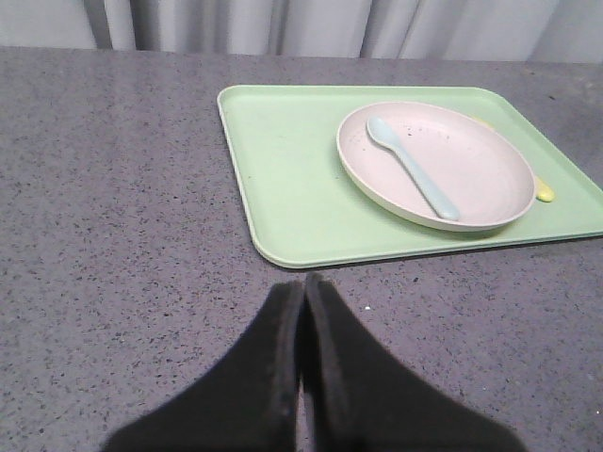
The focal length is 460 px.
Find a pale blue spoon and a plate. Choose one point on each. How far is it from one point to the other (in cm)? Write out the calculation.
Pale blue spoon: at (380, 131), depth: about 50.6 cm
Plate: at (469, 160), depth: about 50.6 cm
Gap in the image plane: about 10.2 cm
Depth gap = 50.6 - 50.6 = 0.0 cm
Distance = sqrt(gap in the image plane^2 + depth gap^2) = sqrt(10.2^2 + 0.0^2) = 10.2 cm
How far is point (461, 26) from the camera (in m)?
0.709
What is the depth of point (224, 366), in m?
0.079
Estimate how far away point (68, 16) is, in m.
0.534
